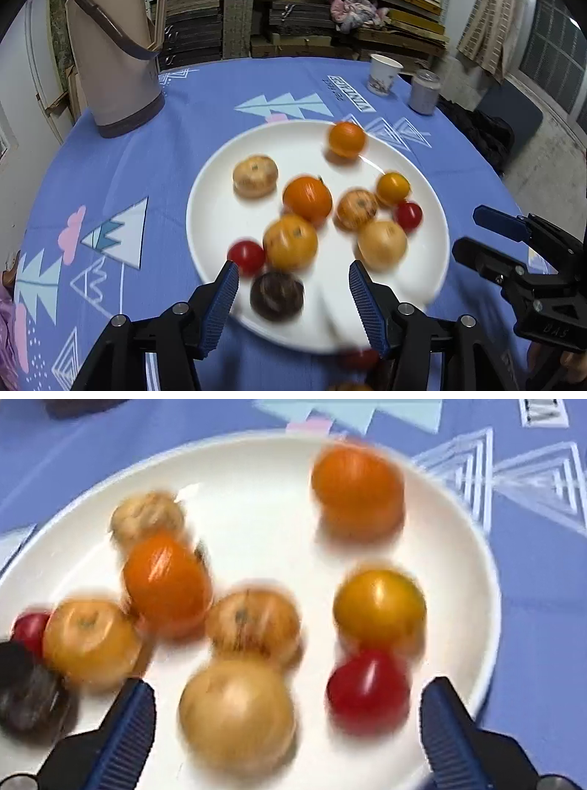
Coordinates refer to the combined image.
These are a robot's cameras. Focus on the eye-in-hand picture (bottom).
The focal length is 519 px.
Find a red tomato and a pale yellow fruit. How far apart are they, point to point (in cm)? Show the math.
Red tomato: pixel (368, 689), depth ≈ 17.9 cm
Pale yellow fruit: pixel (238, 717), depth ≈ 17.3 cm
Gap across the image ≈ 4.7 cm
Depth gap = 17.9 - 17.3 = 0.6 cm
Total distance = √(gap across the image² + depth gap²) = √(4.7² + 0.6²) = 4.7 cm
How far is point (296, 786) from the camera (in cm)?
18.3
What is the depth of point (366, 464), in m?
0.248
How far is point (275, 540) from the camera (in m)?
0.286
